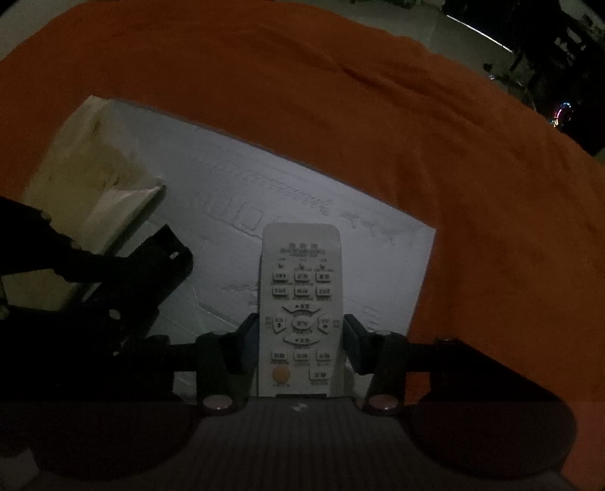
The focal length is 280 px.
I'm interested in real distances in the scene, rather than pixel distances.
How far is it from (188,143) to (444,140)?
0.794ft

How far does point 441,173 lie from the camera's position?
228 millimetres

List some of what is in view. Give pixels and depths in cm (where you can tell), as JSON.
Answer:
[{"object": "orange cloth", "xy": [378, 113], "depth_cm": 25.1}, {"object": "white board", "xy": [227, 212]}, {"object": "remote", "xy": [301, 287]}]

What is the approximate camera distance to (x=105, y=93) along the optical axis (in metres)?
0.251

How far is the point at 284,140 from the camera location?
9.00 inches

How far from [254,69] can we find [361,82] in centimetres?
12.5

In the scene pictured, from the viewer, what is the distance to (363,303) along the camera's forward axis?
17.4 centimetres

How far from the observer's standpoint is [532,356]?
17.1 centimetres

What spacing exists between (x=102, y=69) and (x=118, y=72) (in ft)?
0.191

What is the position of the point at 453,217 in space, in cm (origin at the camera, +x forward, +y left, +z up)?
(21.1, -12.3, 3.5)

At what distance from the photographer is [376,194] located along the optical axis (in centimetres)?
21.3

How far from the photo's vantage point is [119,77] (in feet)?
0.867

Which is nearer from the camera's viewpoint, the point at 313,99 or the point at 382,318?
the point at 382,318

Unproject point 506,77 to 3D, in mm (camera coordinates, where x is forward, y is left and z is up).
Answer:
(1027, -1128, 1025)

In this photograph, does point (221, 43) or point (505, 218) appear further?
point (221, 43)

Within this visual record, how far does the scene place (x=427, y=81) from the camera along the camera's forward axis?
0.927 ft

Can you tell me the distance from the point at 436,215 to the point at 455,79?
9.90 inches

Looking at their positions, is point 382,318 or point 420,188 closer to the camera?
point 382,318
